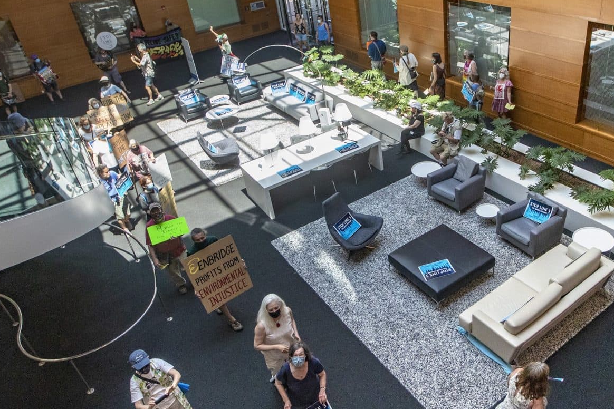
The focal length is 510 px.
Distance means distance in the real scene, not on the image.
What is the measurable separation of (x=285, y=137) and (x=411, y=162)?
356cm

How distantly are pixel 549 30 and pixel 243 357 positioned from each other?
8.23 metres

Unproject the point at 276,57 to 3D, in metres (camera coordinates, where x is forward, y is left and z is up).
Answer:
(18.70, 1.04, 5.41)

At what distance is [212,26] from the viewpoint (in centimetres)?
2064

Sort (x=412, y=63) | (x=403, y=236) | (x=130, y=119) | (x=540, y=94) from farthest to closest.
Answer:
(x=130, y=119) > (x=412, y=63) > (x=540, y=94) > (x=403, y=236)

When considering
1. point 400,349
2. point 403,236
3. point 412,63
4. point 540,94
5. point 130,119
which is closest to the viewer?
point 400,349

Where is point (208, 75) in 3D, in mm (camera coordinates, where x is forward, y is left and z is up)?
(17881, 3292, 4440)

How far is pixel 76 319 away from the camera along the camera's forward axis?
8.58m

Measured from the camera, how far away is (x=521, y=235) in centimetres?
767

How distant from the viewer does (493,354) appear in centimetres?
634

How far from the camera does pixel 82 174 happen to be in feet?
29.8

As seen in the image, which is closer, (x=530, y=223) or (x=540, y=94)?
(x=530, y=223)

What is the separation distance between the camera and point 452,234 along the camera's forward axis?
311 inches

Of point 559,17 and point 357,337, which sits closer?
point 357,337

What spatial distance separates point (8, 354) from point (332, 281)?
191 inches

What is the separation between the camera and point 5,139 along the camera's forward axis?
8659 mm

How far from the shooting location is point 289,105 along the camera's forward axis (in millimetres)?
13719

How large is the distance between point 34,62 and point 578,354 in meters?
17.2

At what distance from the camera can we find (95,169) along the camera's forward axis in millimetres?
10600

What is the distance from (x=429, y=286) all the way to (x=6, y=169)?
6.60 meters

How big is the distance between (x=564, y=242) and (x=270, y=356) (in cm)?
503

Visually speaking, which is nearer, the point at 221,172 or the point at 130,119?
the point at 221,172

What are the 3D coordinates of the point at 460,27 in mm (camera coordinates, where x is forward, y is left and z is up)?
(11747, -3720, 4298)
